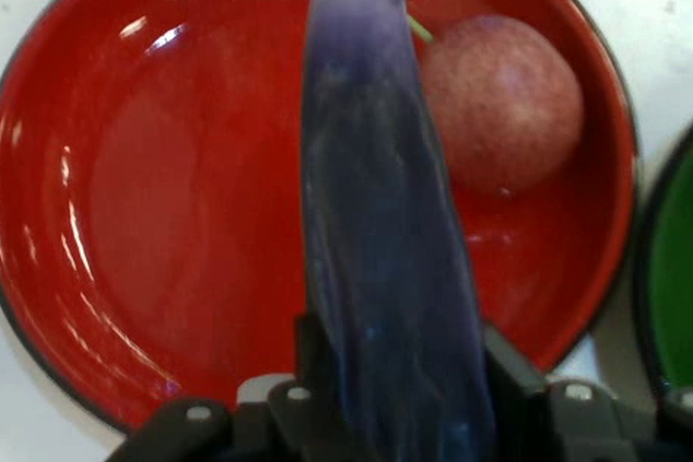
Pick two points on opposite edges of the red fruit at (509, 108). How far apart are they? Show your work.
Physical span: about 6.3 cm
Endpoints: (480, 16), (534, 186)
Apparent span = sqrt((534 - 480)^2 + (186 - 16)^2) = 178 px
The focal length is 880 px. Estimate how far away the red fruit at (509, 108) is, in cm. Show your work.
Distance = focal length * physical span / apparent span = 880 * 6.3 / 178 = 31.1 cm
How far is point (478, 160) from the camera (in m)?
0.311
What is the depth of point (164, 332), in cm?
34.1
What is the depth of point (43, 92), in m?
0.365
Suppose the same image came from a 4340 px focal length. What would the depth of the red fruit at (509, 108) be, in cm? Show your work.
Distance = focal length * physical span / apparent span = 4340 * 6.3 / 178 = 153.6 cm
